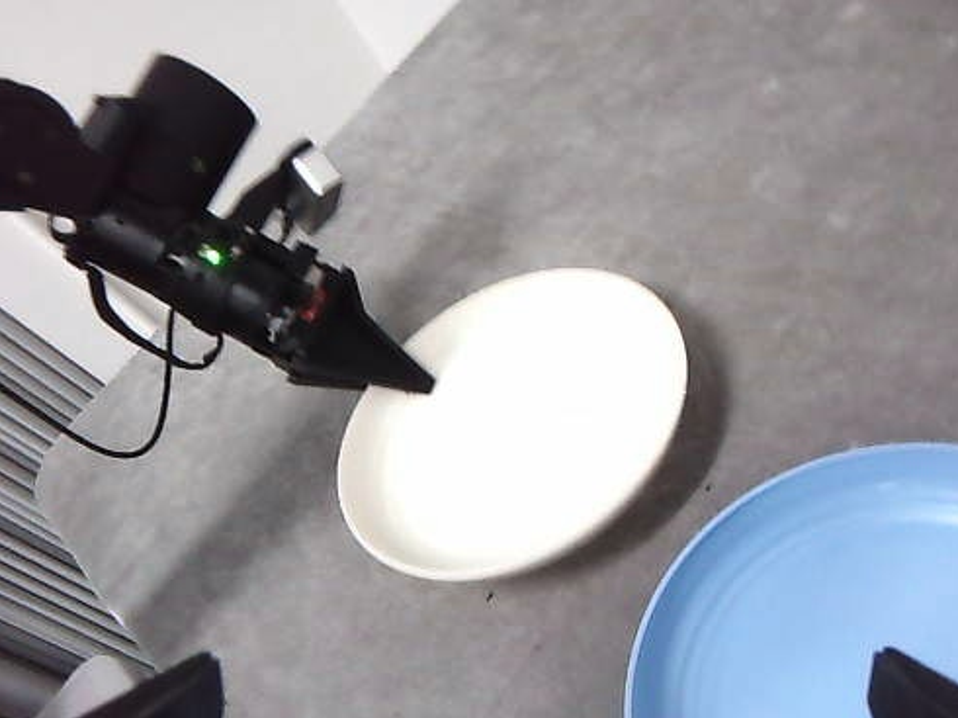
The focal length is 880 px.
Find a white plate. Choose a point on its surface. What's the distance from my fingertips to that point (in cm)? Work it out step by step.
Where the fingertips would meet: at (552, 678), depth ≈ 12.3 cm
White plate: at (479, 478), depth ≈ 47.1 cm
Ahead = object depth - fingertip depth = 47.1 - 12.3 = 34.8 cm
Right of the fingertips ≈ -3.6 cm
Down from the fingertips ≈ -2.3 cm
Straight-line distance = √(ahead² + right² + down²) = √(34.8² + (-3.6)² + (-2.3)²) = 35.1 cm
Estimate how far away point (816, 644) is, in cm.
34.2
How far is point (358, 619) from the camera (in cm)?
47.6
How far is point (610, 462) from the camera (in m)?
0.43
